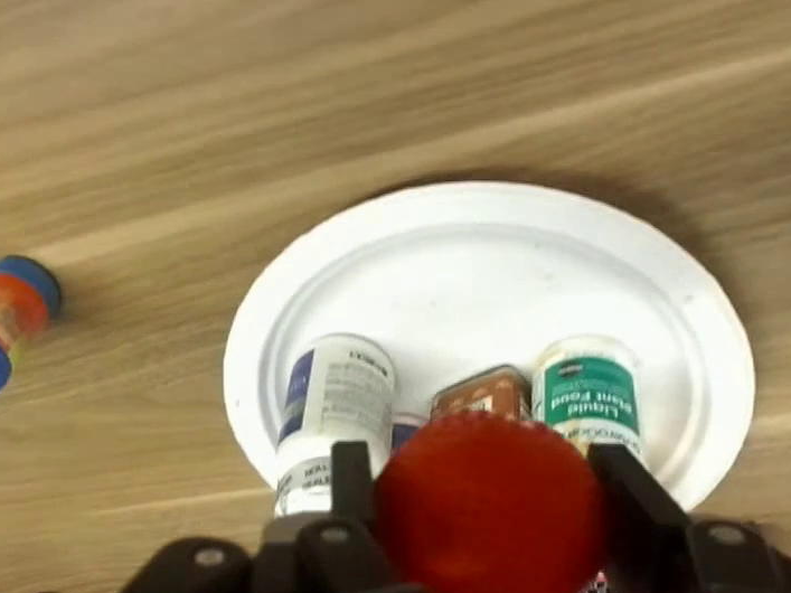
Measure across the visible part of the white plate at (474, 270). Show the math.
Real size ≈ 20.1 cm
Opposite edges: (232, 324), (752, 353)
Size in pixels = √((752 - 232)² + (353 - 324)²) = 521 px
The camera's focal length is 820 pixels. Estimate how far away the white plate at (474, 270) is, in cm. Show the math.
Distance = focal length × real size / size in pixels = 820 × 20.1 / 521 = 31.6 cm
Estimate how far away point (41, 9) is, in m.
0.287
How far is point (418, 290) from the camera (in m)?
0.335
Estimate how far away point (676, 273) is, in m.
0.294
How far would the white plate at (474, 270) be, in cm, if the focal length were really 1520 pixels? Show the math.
Distance = focal length × real size / size in pixels = 1520 × 20.1 / 521 = 58.6 cm
